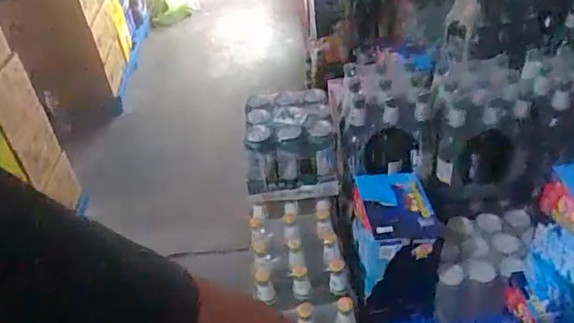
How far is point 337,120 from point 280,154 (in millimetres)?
149

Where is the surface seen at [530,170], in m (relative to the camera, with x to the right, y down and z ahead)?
(0.550, 0.020, 1.201)

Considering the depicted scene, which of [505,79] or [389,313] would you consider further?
[505,79]

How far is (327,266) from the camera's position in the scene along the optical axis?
1079 mm

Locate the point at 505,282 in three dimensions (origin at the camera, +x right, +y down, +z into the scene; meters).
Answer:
(0.454, 0.251, 1.117)

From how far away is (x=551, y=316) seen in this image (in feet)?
3.146

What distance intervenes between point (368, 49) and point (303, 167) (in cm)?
140.4

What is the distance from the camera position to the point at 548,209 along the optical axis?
2.948 feet

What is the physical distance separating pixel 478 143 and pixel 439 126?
10.8 cm

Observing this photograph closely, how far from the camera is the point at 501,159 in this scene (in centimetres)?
119.6

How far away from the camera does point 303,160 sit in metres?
1.160

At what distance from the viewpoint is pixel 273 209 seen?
1232mm

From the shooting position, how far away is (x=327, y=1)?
261.3 cm

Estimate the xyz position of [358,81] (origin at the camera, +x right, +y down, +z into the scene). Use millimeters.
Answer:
(164, -182, 1214)

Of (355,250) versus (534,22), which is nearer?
(355,250)

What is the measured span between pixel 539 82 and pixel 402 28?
1292mm

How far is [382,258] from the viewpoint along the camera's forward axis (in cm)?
105.0

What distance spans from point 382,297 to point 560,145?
529 millimetres

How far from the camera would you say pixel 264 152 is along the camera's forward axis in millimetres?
1151

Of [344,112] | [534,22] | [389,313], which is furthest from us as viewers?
[534,22]

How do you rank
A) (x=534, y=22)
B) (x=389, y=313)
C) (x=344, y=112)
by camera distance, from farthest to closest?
(x=534, y=22) > (x=344, y=112) > (x=389, y=313)

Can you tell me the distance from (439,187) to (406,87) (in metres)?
0.246
